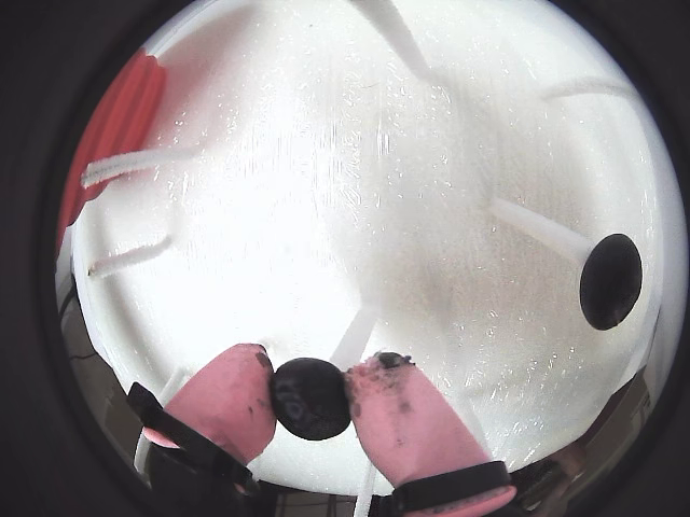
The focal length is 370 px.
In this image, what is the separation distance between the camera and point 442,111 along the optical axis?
0.551ft

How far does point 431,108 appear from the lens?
16.8cm

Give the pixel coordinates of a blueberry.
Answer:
[311,397]
